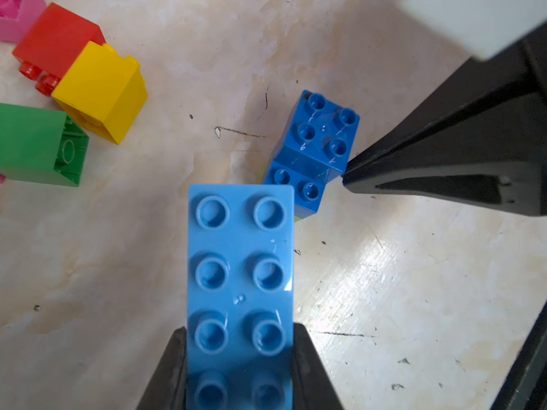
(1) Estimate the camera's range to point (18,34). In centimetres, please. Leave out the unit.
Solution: 15
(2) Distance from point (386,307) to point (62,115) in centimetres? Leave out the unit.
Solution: 22
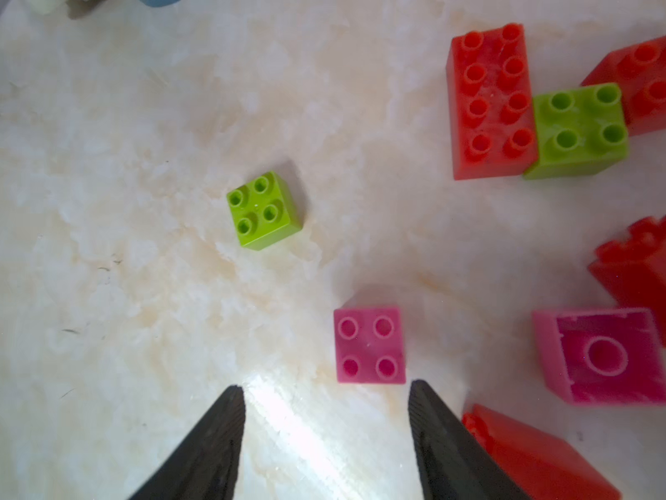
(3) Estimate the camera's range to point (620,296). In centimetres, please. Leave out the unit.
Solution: 12
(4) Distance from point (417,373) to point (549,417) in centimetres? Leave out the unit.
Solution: 6
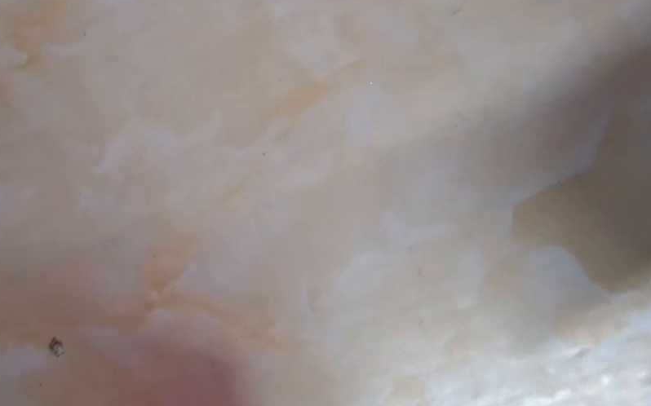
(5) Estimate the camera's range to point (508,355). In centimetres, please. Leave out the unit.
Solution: 12
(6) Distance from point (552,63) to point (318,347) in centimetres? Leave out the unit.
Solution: 7
